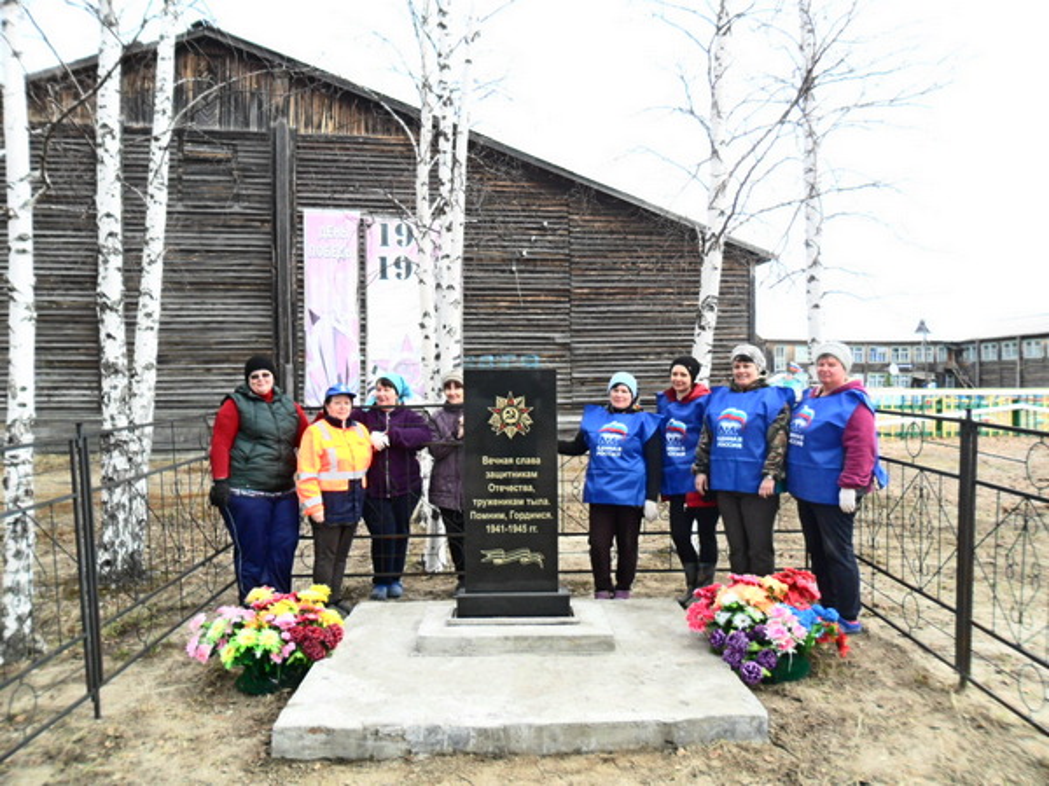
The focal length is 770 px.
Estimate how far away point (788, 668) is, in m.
4.438
